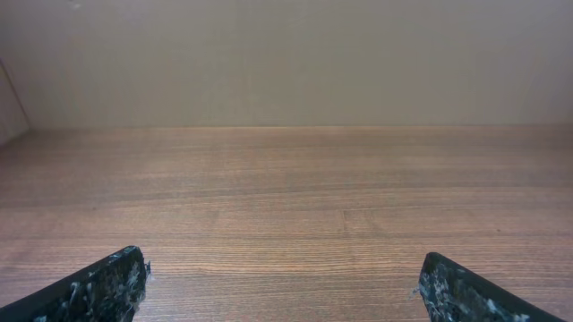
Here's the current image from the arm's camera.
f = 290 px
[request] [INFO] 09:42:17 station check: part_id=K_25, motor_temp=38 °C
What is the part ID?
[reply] The part ID is K_25.
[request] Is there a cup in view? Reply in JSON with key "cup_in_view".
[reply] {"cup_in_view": false}
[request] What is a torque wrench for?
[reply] A torque wrench tightens a bolt or nut to a set amount of torque.
[request] Could you estimate how far the surface at [339, 197] is from the camera?
[reply] The surface at [339, 197] sits about 0.407m away.
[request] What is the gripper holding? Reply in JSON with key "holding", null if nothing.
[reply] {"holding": null}
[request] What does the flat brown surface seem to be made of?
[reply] Wood or wood-look laminate
